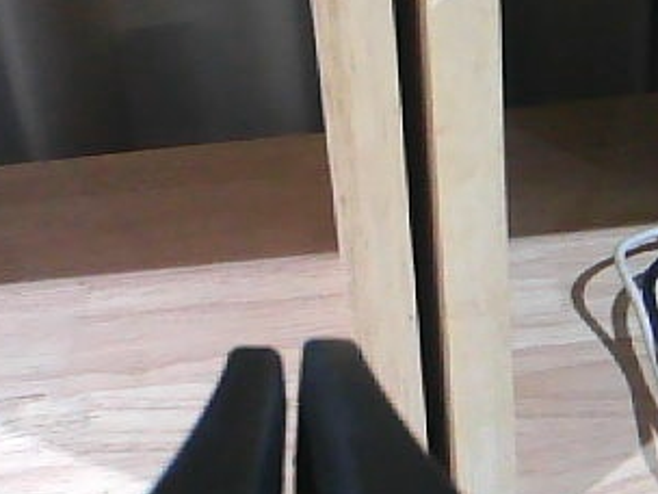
the spot at pixel (x=384, y=475) range from camera: 90 mm
the spot at pixel (x=384, y=475) ↔ the spot at pixel (x=379, y=137) distance: 164 mm
3D dist the spot at pixel (x=340, y=397) to the spot at pixel (x=113, y=50): 563 mm
estimated depth of the spot at pixel (x=295, y=226): 495 mm
the spot at pixel (x=113, y=50) camera depth: 635 mm
farther from viewpoint the spot at pixel (x=379, y=137) vs the spot at pixel (x=630, y=63): the spot at pixel (x=630, y=63)
